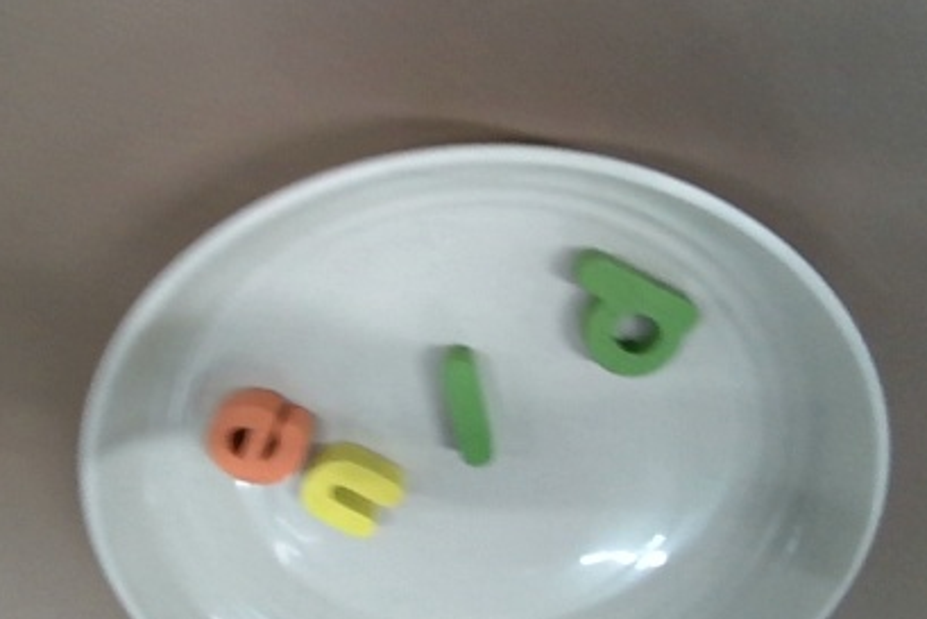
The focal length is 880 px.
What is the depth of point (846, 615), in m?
0.273
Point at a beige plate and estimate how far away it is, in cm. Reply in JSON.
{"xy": [735, 574], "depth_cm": 24.8}
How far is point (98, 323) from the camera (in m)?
0.222
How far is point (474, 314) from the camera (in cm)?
21.6
